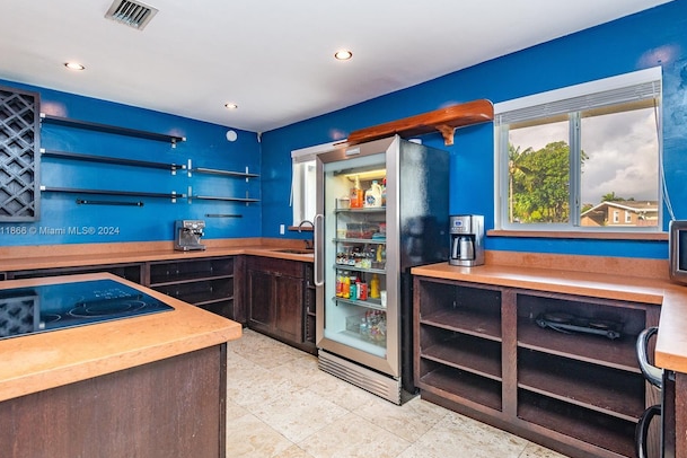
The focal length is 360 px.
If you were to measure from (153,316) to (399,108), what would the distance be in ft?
9.42

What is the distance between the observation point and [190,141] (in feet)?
14.3

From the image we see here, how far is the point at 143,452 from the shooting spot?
0.93m

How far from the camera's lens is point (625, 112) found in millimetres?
2349

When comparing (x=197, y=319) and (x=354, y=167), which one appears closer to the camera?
(x=197, y=319)

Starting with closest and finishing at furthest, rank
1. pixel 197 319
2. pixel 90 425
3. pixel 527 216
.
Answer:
pixel 90 425
pixel 197 319
pixel 527 216

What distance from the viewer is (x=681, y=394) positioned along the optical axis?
815 millimetres

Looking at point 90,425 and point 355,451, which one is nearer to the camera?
point 90,425

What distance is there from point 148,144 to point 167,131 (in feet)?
0.90

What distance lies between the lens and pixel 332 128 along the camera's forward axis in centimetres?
406

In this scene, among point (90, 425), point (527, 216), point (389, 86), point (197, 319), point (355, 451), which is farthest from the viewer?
point (389, 86)

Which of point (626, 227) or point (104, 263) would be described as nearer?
point (626, 227)

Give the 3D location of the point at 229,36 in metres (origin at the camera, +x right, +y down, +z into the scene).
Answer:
(-0.77, -1.30, 2.44)

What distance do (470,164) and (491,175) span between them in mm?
192

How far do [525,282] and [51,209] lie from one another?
13.3ft

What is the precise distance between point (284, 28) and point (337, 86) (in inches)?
41.0

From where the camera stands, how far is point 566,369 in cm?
228

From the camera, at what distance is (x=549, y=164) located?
105 inches

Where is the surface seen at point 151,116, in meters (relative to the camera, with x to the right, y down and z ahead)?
(-2.16, -1.26, 4.03)

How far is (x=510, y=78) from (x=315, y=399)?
275 centimetres

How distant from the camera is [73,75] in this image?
3047 mm

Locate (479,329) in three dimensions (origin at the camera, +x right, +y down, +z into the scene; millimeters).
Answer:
(878, 652, 2344)

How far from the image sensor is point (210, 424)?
41.2 inches
